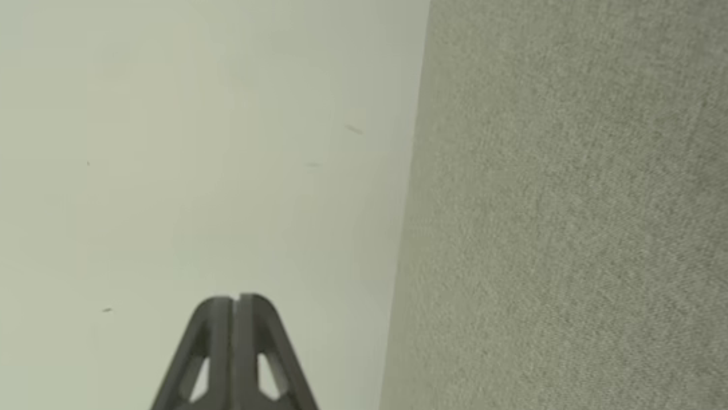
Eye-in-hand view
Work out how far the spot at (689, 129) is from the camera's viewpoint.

18.8 cm

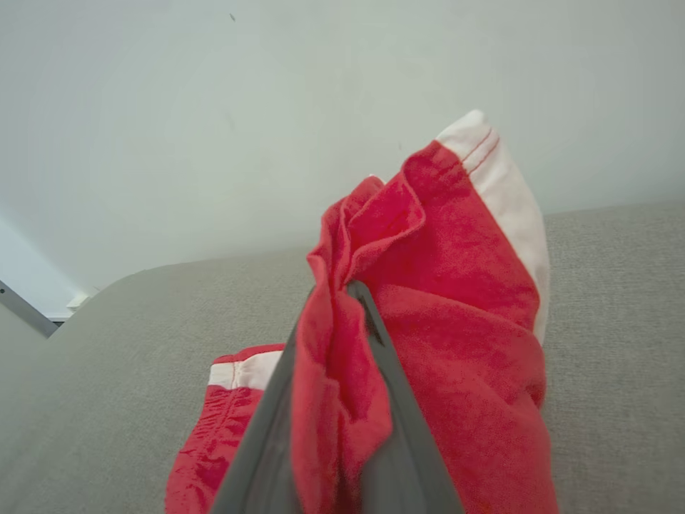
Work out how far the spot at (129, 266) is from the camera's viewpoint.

84.9 cm

